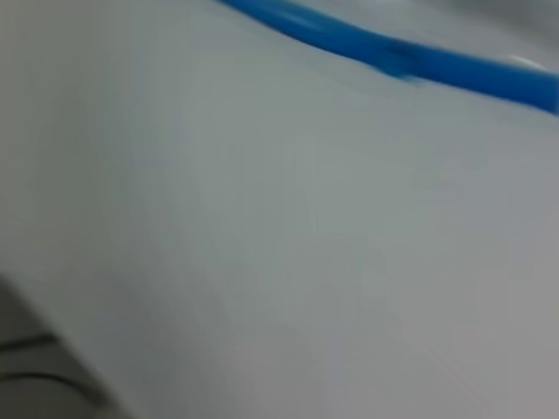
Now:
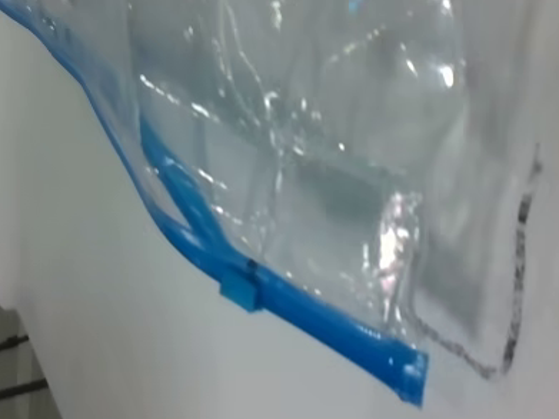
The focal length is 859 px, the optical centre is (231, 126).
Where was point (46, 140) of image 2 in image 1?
out of view
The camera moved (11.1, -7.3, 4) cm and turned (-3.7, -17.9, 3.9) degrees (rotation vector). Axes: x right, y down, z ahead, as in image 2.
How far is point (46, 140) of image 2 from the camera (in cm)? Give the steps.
Same point in image 1: out of view, so can't triangulate
Estimated depth ≈ 44.9 cm
